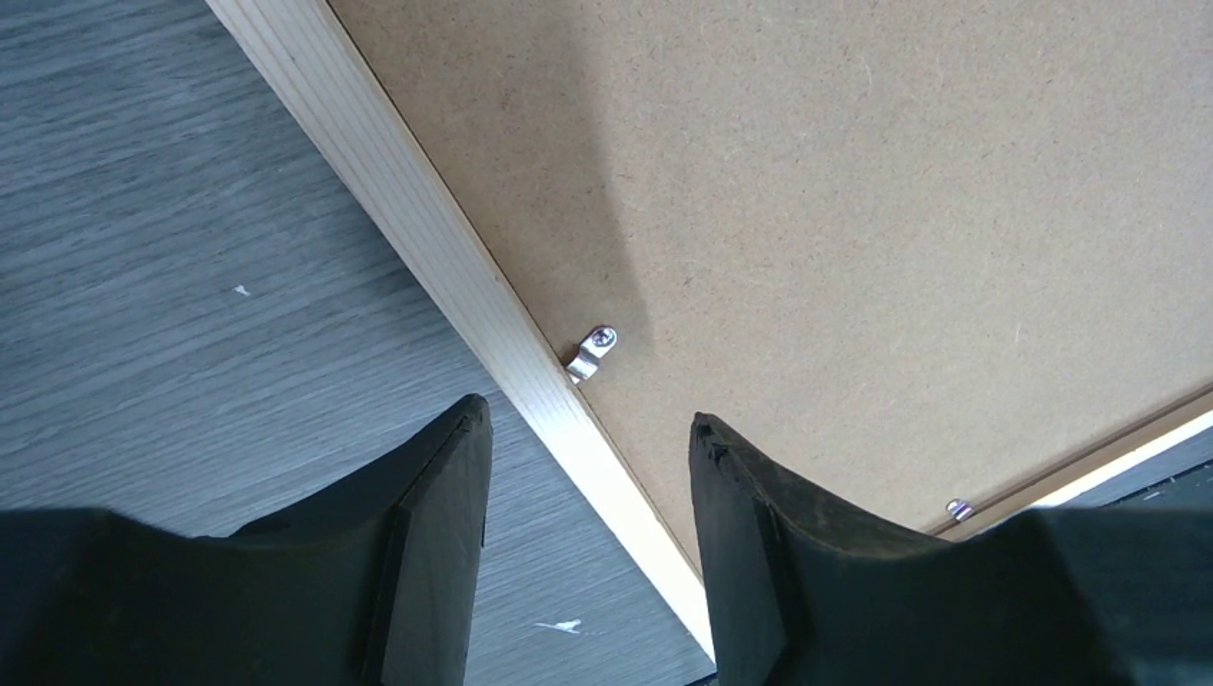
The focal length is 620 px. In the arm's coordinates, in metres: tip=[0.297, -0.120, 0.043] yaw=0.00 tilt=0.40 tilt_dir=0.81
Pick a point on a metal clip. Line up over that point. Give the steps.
Metal clip: pixel (600, 342)
Spot straight below the gripper: (565, 355)
Gap right in the image ≈ 0.010 m
Gap up in the image ≈ 0.003 m
Image right, in the arm's axes = (cos(yaw), sin(yaw)) = (cos(0.00), sin(0.00)) = (1.000, 0.000)
Image up, in the arm's axes = (-sin(yaw), cos(yaw)) = (0.000, 1.000)
Move = gap right × image right + gap up × image up = 0.010 × (1.000, 0.000) + 0.003 × (0.000, 1.000) = (0.010, 0.003) m
Target = tip + move = (0.297, -0.120) + (0.010, 0.003) = (0.307, -0.117) m
Length of the move = √(0.010² + 0.003²) = 0.010 m
Lined up before moving (within 0.02 m)? 0.010 < 0.02, so yes
